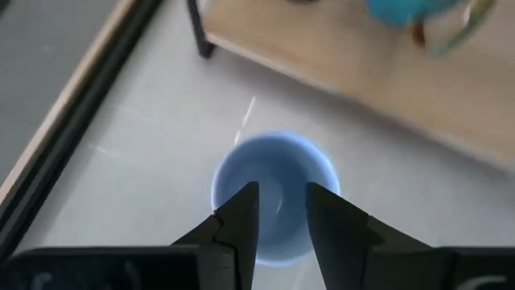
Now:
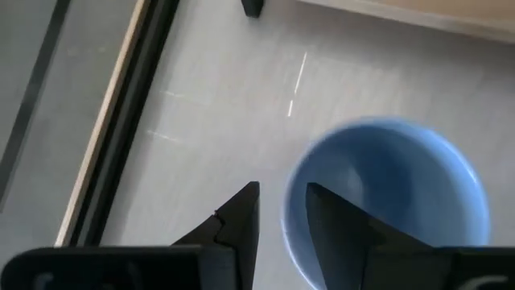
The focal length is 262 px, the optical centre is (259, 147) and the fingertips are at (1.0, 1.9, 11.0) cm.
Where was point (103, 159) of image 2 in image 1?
[37, 171]
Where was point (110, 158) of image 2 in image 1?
[44, 171]
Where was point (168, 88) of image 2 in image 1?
[122, 102]
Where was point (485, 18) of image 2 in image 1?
[358, 93]
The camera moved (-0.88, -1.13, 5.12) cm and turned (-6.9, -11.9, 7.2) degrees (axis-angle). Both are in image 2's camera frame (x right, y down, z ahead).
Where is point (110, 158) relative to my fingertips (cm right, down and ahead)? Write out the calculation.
Match in image 1: (44, 171)
Lens distortion: too large to triangulate
Depth by eye ≈ 23.7 cm
Right of the camera = (x - centre x) · depth / focal length = (110 - 259) · 23.7 / 262 = -13.5 cm
Down from the camera = (y - centre y) · depth / focal length = (158 - 147) · 23.7 / 262 = 1.0 cm
From the fingertips = (right, down, depth) - fingertips = (-13.5, 1.0, 23.7) - (1.0, 1.9, 11.0) = (-14.5, -0.9, 12.7) cm
Between the fingers? no
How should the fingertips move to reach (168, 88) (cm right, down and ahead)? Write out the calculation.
Match in image 1: (122, 102)
Lens distortion: small
Corrected for the turn = (122, 102) rotated by (6.9, 11.9, -7.2) degrees = (177, 87)
Disparity in x = 177 - 168 = 9 px, too small to triangulate
Depth by eye ≈ 25.5 cm
Right of the camera = (x - centre x) · depth / focal length = (168 - 259) · 25.5 / 262 = -8.9 cm
Down from the camera = (y - centre y) · depth / focal length = (88 - 147) · 25.5 / 262 = -5.7 cm
From the fingertips = (right, down, depth) - fingertips = (-8.9, -5.7, 25.5) - (1.0, 1.9, 11.0) = (-9.9, -7.6, 14.5) cm
Between the fingers? no
